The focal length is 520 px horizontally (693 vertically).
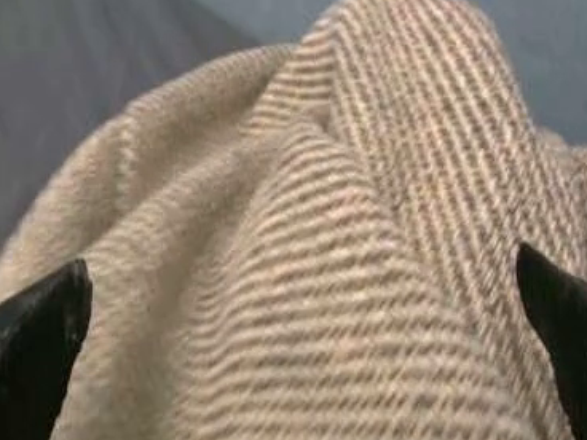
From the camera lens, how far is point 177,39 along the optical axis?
1.324 ft

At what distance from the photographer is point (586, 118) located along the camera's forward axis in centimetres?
34.8

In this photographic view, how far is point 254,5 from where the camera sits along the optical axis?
1.412 feet

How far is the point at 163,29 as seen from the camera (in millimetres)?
406

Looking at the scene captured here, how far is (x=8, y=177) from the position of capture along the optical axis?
28.8 centimetres

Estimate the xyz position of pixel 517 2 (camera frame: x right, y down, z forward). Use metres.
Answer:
(0.138, -0.100, 0.338)

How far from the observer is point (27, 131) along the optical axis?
309 mm

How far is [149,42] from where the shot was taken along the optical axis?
0.390 meters

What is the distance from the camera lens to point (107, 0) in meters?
0.406

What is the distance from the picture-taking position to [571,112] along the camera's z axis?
0.350m
